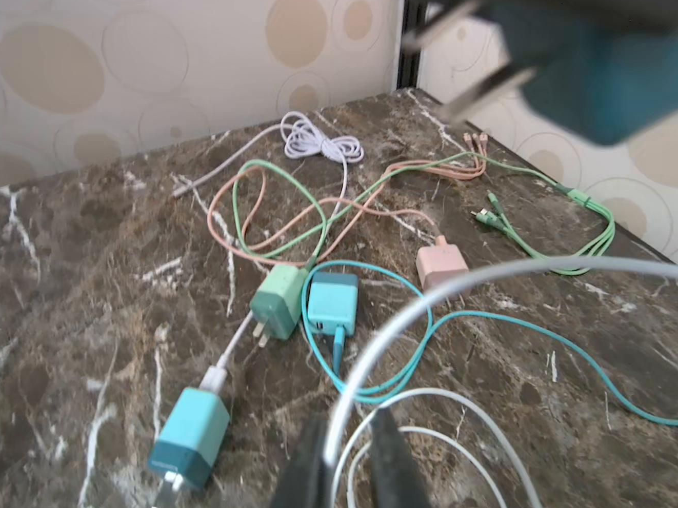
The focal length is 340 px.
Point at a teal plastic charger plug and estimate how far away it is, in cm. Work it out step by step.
Location: (331, 308)
Endpoints: (307, 320), (354, 324)
Size in pixels = √((354 − 307)² + (324 − 320)²) = 47 px
Real size ≈ 3.9 cm
Depth = focal length × real size ÷ size in pixels = 340 × 3.9 ÷ 47 = 28.2 cm
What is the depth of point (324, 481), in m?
0.08
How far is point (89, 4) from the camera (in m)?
0.42
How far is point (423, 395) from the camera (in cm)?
26.4
